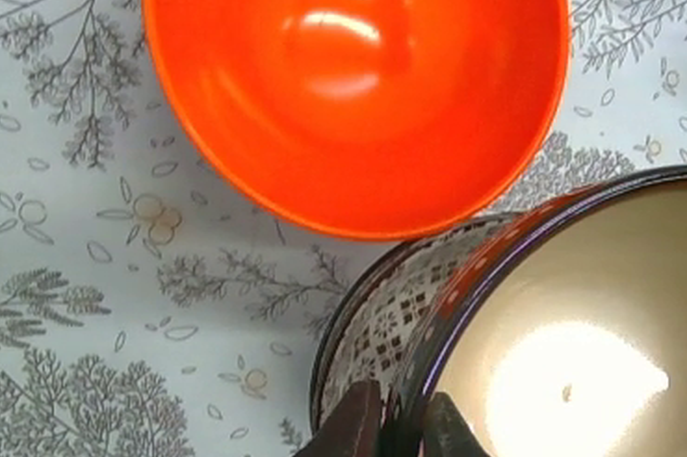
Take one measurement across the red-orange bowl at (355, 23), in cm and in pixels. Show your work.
Actual span: about 11.0 cm
Edge pixels: (153, 52), (567, 52)
Span in the image = 567 - 153 = 414 px
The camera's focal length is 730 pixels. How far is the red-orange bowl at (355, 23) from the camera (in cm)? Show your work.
Depth = focal length * actual span / span in the image = 730 * 11.0 / 414 = 19.4 cm
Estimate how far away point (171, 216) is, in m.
0.252
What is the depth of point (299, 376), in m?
0.273
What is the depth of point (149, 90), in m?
0.244
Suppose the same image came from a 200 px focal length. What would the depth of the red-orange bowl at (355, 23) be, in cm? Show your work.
Depth = focal length * actual span / span in the image = 200 * 11.0 / 414 = 5.3 cm
